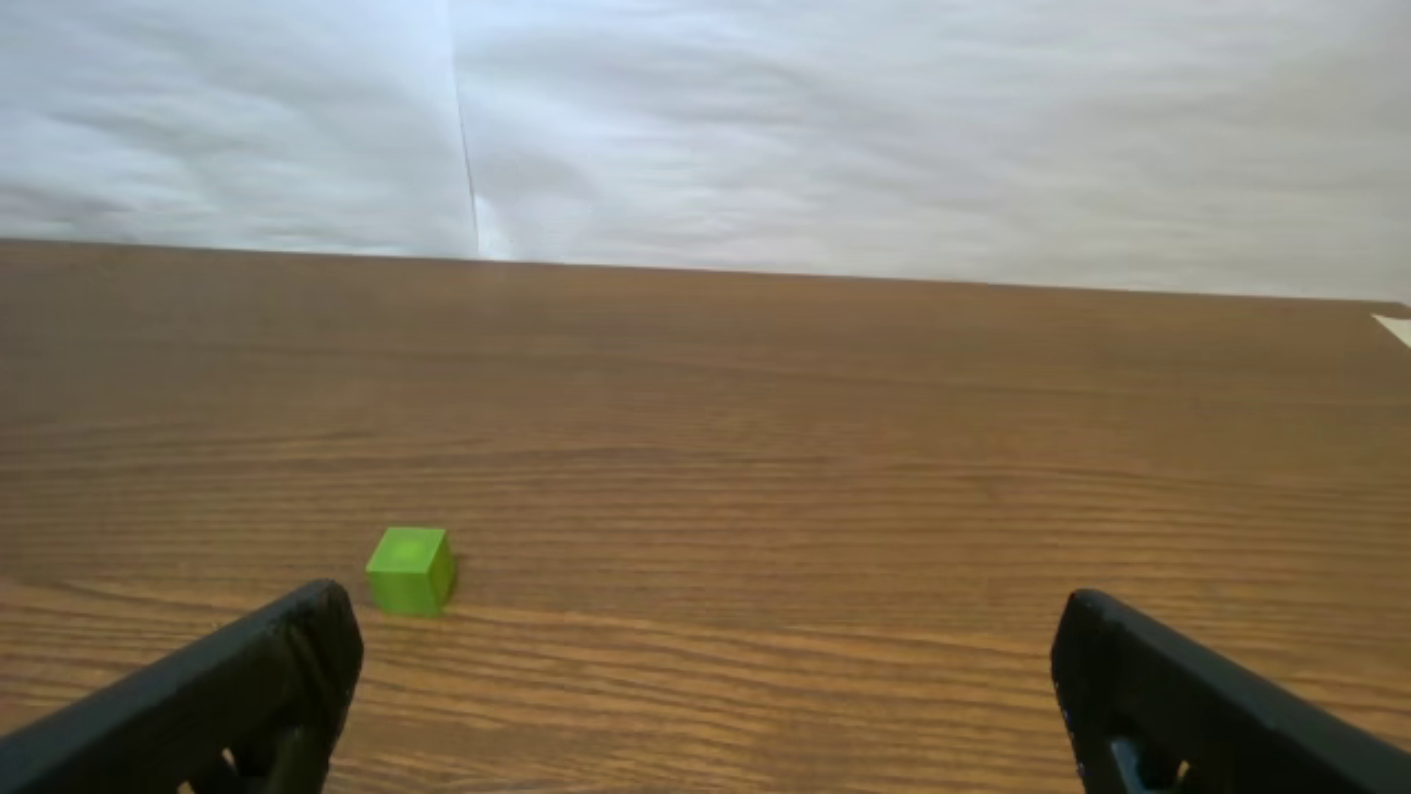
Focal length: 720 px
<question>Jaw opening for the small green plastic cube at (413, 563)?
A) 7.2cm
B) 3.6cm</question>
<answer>B</answer>
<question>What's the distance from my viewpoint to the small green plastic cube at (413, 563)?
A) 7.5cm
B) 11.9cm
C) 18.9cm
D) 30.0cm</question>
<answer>D</answer>
